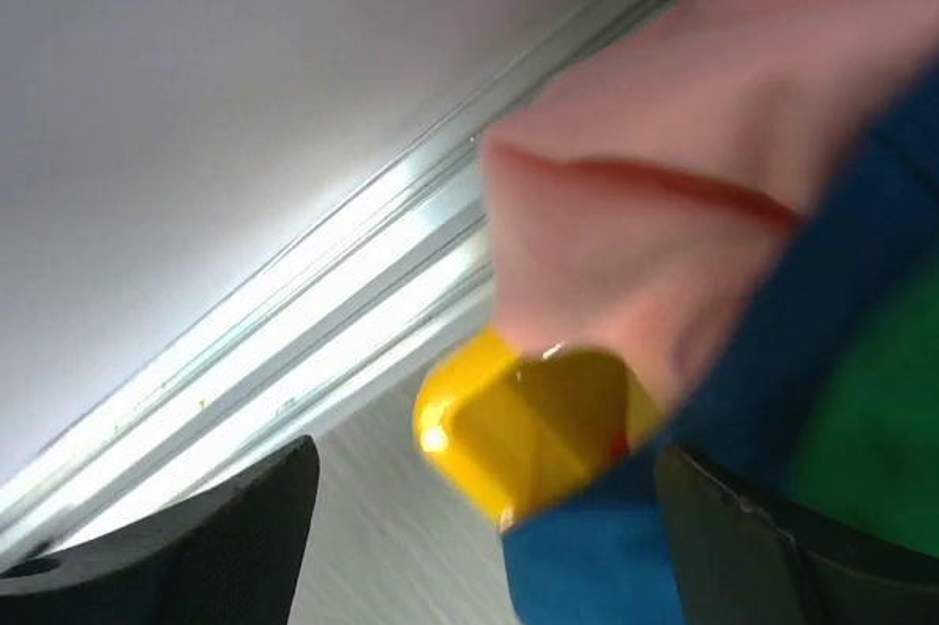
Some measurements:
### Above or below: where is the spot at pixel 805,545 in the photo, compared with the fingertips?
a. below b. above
a. below

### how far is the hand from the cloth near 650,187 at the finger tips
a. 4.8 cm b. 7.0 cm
b. 7.0 cm

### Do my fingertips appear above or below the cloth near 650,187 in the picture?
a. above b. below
b. below

